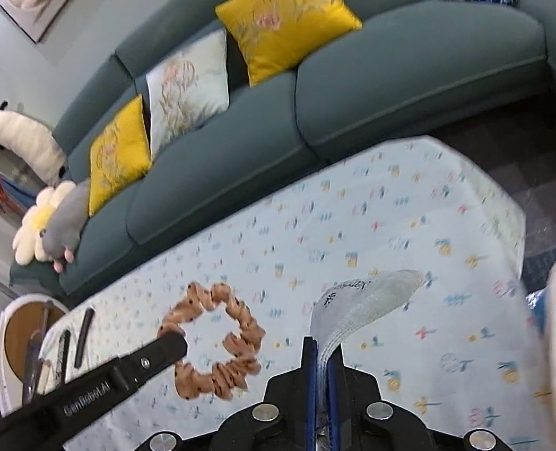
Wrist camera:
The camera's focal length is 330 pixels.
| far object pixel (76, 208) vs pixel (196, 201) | Pixel (76, 208). |
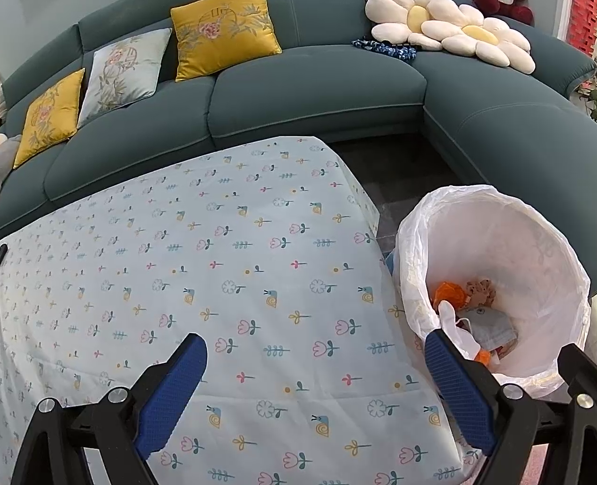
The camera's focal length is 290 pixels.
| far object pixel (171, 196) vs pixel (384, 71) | Pixel (384, 71). |
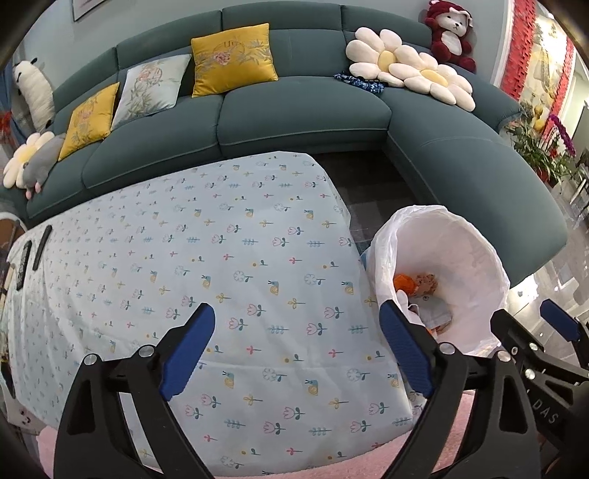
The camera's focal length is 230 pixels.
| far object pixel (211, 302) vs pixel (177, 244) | Pixel (177, 244). |
